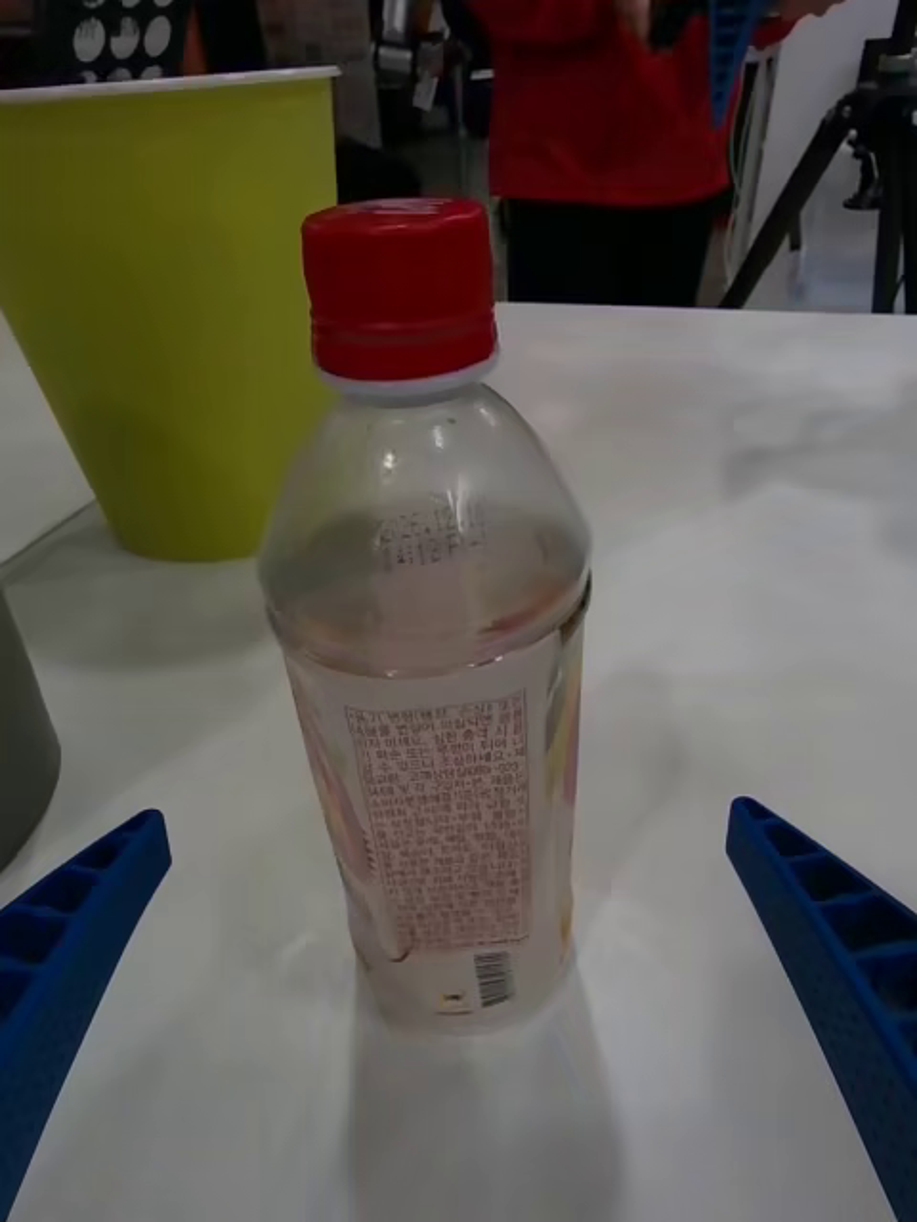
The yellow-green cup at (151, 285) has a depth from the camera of 33.4 cm.
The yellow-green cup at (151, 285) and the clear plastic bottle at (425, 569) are 28.2 cm apart.
